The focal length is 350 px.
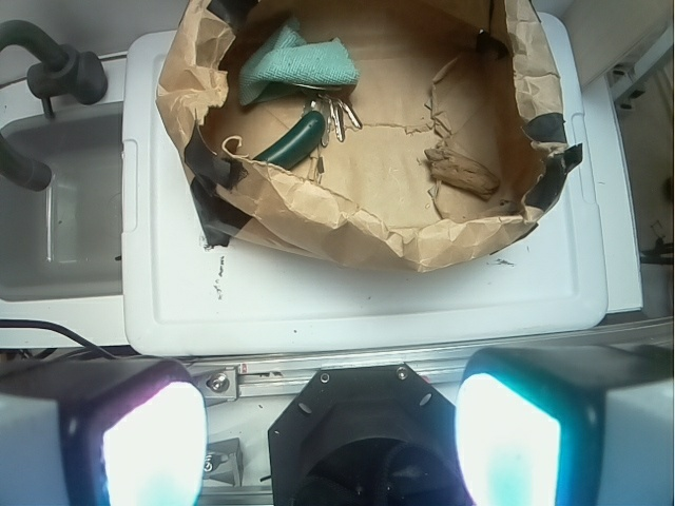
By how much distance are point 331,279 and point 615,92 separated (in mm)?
315

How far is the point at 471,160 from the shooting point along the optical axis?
0.289 metres

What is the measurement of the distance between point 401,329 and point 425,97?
204 mm

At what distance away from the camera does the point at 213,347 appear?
0.992ft

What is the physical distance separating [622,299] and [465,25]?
0.911 feet

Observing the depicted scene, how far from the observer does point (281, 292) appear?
0.302m

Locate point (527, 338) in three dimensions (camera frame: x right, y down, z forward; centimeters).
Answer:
(17.3, 6.8, 28.3)

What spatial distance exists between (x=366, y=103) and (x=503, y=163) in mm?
129

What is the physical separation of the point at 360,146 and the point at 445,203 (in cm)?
9.0

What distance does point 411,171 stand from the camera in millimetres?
300

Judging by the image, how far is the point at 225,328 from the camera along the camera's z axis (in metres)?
0.303

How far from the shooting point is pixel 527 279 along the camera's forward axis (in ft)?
0.941

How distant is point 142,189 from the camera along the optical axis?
1.031ft

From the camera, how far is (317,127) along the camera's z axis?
0.946 ft

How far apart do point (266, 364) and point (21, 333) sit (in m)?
0.252

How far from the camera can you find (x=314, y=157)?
30.3 centimetres

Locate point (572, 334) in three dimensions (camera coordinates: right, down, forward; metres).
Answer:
(0.213, 0.065, 0.282)

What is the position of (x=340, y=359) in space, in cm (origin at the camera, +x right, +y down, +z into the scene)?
(1.7, 8.6, 29.4)
